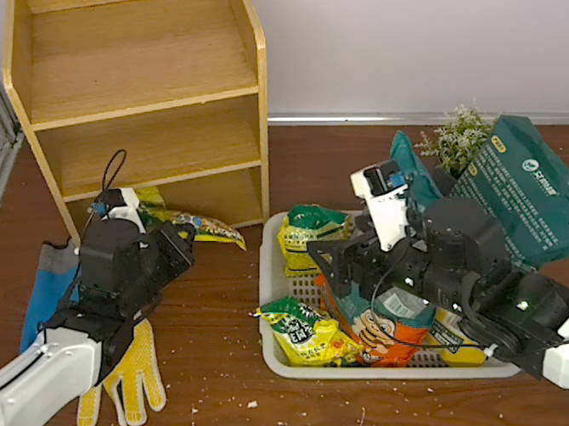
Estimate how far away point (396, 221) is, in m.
0.664
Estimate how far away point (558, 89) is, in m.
1.222
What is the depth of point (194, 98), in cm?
82.5
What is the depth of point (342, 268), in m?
0.660
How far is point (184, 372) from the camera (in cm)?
91.0
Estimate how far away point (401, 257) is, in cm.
65.3
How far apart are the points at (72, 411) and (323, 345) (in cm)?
37.1
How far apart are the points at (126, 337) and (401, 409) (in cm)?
42.3
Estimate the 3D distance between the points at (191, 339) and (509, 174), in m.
0.519
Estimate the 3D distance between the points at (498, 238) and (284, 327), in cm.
35.8
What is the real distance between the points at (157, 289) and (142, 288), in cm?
3.5
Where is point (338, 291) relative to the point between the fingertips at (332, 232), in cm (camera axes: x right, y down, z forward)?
-0.2, 5.7, -8.2
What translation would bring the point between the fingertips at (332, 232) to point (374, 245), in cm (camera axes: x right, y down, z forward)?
3.5, 0.4, -10.0
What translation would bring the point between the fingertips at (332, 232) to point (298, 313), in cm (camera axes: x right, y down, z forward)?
-3.8, 11.6, 7.4
